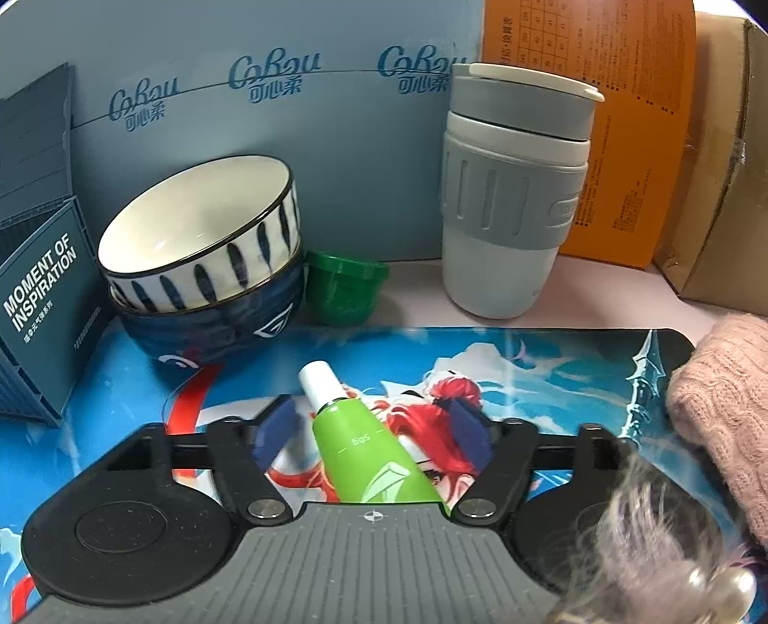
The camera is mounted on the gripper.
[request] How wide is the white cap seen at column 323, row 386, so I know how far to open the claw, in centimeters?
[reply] 1.5 centimeters
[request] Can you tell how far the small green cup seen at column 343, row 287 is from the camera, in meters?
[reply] 0.184 meters
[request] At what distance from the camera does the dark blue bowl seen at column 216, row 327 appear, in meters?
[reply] 0.145 meters
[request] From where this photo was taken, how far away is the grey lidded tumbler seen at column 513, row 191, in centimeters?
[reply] 15.2 centimeters
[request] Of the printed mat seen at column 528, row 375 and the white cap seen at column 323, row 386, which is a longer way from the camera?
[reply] the printed mat
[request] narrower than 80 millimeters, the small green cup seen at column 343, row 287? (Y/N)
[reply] Y
